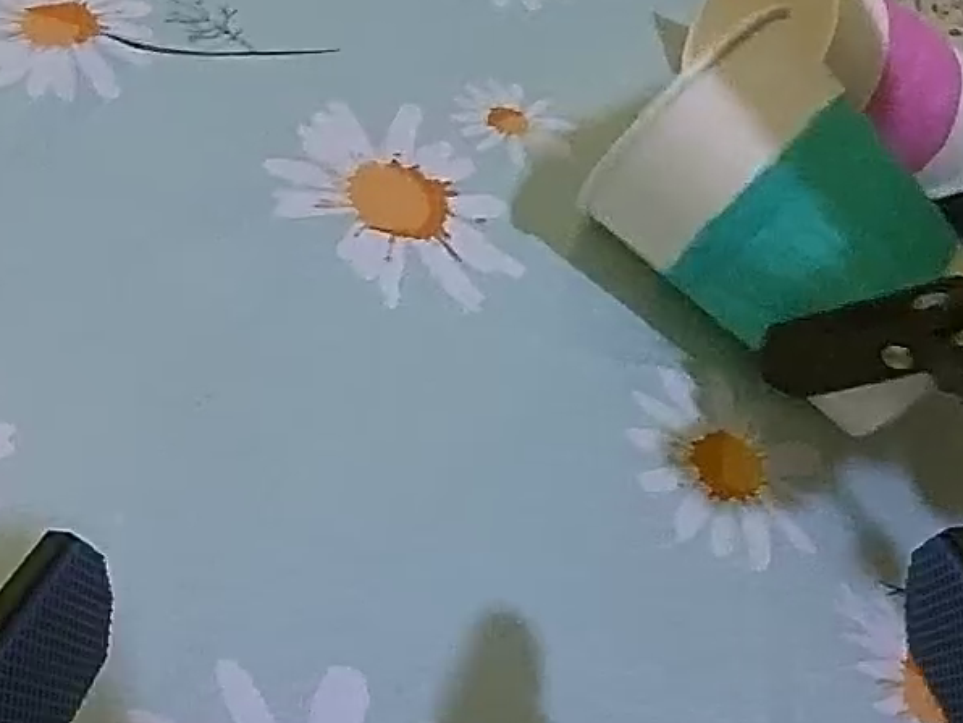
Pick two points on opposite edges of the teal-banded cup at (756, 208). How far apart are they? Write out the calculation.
Actual span ~ 6.3 cm
Opposite edges: (663, 276), (870, 126)
Apparent span = sqrt((870 - 663)**2 + (276 - 126)**2) = 256 px
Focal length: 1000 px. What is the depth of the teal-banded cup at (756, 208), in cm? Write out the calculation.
Distance from the camera = focal length * actual span / apparent span = 1000 * 6.3 / 256 = 24.6 cm
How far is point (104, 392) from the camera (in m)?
0.185
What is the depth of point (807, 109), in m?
0.226
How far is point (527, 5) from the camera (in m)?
0.333
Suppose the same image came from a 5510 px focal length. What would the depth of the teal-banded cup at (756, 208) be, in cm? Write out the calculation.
Distance from the camera = focal length * actual span / apparent span = 5510 * 6.3 / 256 = 135.6 cm
